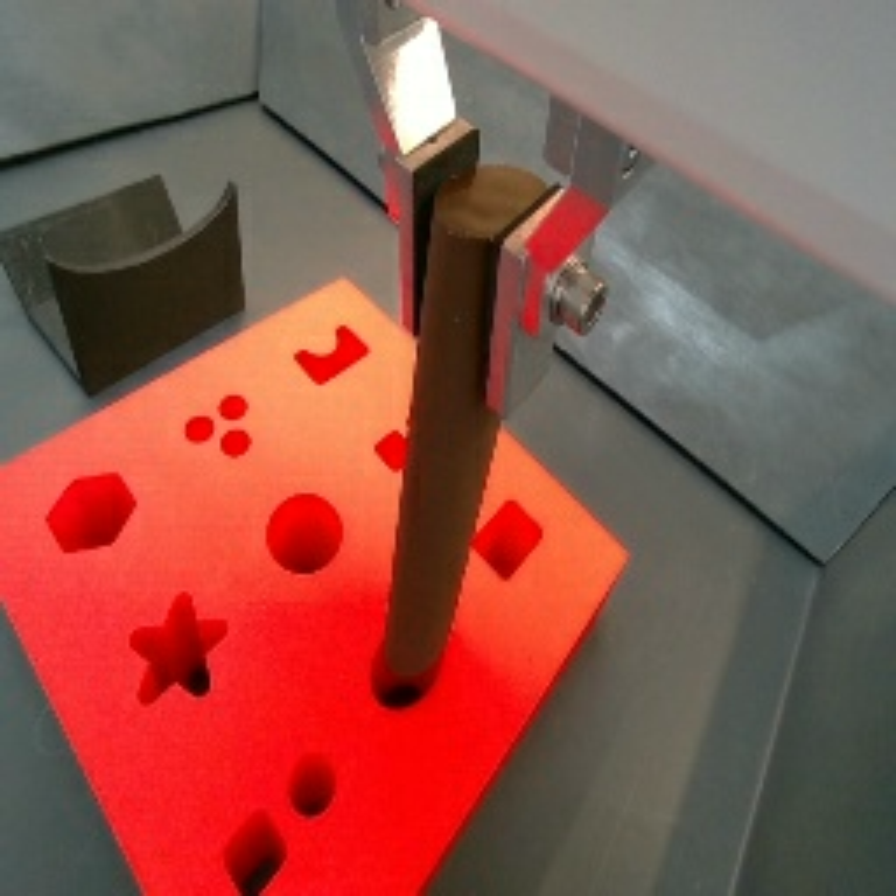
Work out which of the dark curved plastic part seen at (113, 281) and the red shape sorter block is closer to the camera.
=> The closer one is the red shape sorter block.
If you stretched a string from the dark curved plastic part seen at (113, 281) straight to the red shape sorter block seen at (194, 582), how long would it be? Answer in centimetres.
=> approx 17 centimetres
